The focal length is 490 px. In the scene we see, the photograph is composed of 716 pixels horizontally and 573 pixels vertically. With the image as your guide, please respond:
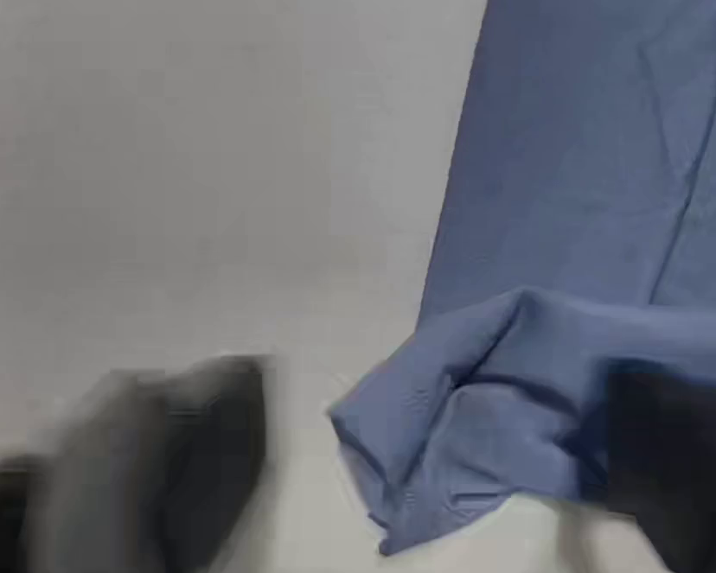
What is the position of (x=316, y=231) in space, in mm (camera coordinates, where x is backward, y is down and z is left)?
(-178, -20, 15)

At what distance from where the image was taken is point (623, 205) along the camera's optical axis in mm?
170

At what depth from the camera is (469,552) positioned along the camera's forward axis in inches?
5.09

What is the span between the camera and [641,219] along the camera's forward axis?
16.6cm

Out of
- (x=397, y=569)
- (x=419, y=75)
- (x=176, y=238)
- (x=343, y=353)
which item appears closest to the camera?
(x=397, y=569)

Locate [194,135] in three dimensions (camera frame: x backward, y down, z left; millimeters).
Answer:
(-204, -63, 74)

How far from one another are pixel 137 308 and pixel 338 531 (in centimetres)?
10.0

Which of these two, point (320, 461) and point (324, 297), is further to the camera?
point (324, 297)

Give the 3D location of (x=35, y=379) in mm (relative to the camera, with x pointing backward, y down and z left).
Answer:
(-160, 41, 118)

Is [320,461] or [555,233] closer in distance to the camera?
[320,461]

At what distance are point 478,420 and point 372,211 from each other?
0.086m

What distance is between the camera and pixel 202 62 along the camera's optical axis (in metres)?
0.226

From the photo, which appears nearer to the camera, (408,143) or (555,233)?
(555,233)

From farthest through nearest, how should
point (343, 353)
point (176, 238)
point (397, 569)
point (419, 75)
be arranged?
1. point (419, 75)
2. point (176, 238)
3. point (343, 353)
4. point (397, 569)

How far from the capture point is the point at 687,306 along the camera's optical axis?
0.147 metres

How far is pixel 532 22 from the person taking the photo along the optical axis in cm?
22.2

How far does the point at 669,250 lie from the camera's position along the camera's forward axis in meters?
0.159

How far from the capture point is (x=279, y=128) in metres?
0.202

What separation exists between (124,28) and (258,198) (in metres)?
0.166

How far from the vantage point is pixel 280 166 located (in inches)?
7.59

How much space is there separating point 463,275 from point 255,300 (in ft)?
0.234

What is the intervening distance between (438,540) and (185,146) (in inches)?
6.98
